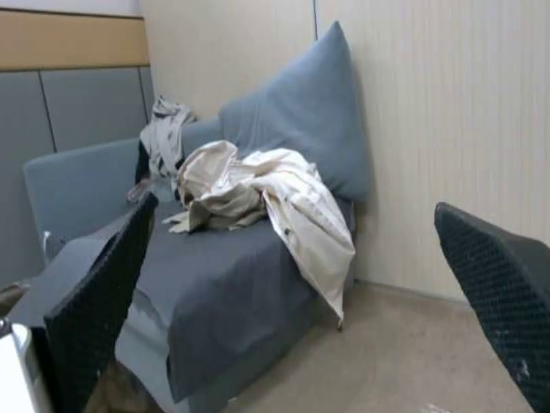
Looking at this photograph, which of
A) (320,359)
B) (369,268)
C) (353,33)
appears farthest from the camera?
(369,268)

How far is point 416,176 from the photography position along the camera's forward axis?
1046mm

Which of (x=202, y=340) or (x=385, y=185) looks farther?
(x=385, y=185)

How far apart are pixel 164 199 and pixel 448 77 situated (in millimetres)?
1254

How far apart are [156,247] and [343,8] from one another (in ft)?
2.74

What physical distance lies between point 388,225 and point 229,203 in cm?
54.8

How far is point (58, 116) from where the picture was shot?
1701mm

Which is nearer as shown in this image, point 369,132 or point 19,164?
point 369,132

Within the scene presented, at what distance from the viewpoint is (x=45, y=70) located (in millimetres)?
1657

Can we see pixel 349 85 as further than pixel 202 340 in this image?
Yes

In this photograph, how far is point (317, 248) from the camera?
0.90 m

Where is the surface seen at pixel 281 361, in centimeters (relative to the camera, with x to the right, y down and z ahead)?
(1.7, 33.0, 92.7)

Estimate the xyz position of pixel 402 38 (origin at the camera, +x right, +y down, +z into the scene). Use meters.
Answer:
(0.386, -0.379, 1.010)

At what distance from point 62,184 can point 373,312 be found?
4.915 feet

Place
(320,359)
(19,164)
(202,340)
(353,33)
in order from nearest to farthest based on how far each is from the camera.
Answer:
1. (202,340)
2. (320,359)
3. (353,33)
4. (19,164)

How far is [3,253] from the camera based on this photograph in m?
1.57

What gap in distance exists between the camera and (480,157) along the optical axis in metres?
0.92

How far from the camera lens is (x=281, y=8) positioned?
1.29m

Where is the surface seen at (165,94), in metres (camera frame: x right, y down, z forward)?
(-0.639, -0.486, 1.931)

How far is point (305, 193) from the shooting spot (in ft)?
3.17

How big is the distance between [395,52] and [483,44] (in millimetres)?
235

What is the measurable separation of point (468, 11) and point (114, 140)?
1.74 m

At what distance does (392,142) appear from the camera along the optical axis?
1.08 meters
